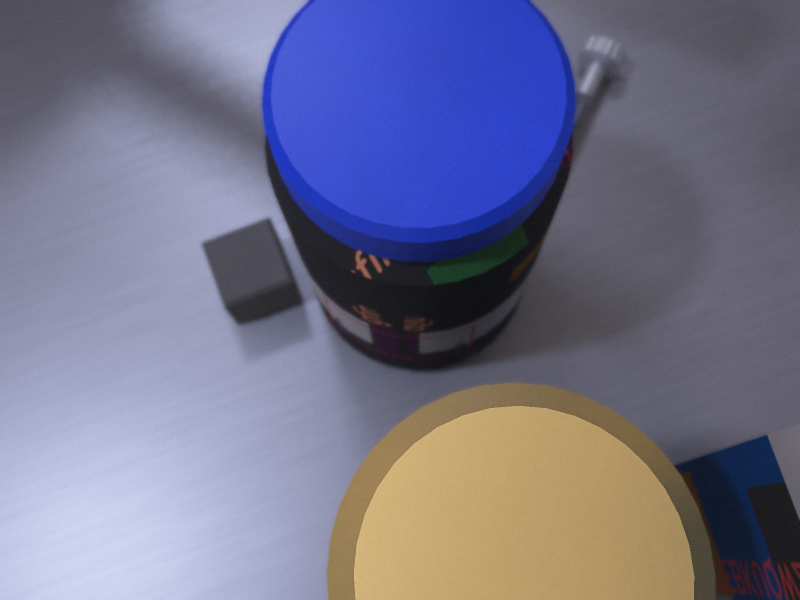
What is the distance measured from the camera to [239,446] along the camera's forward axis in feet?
0.845

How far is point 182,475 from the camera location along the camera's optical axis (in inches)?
10.07

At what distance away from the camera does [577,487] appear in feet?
0.398

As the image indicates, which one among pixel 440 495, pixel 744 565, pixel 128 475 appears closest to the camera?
pixel 440 495

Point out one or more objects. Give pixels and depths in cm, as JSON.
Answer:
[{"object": "bolt", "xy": [596, 68], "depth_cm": 27.6}, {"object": "block", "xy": [251, 271], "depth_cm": 25.0}]

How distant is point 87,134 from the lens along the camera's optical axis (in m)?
0.285

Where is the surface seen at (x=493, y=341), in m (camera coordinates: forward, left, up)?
(0.258, -0.027, -0.012)

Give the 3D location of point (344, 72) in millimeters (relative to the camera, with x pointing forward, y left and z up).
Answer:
(164, 10, 42)

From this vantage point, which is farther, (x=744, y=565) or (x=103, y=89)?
(x=103, y=89)

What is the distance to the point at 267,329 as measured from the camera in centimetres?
26.7

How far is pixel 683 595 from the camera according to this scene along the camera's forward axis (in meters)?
0.117

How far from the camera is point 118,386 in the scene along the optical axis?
263 mm

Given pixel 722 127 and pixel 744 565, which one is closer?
pixel 744 565

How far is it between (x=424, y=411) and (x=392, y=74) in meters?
0.067

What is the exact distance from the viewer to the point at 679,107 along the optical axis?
0.283m

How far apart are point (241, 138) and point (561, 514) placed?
0.641 feet

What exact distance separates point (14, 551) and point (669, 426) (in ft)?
0.618

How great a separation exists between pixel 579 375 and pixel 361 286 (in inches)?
4.02
